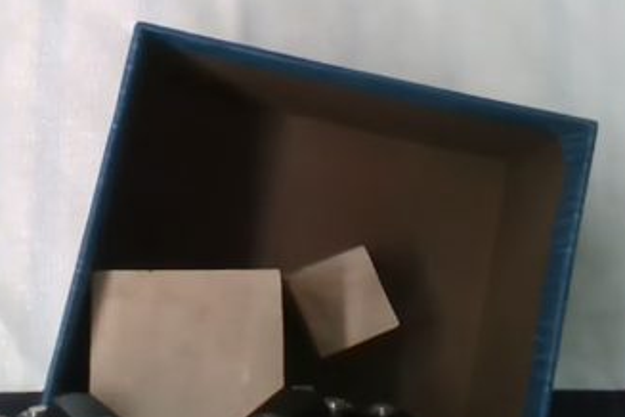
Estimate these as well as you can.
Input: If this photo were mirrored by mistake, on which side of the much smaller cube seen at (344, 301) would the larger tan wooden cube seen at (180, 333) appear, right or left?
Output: right
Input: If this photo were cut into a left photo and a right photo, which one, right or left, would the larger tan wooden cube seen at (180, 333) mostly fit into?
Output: left
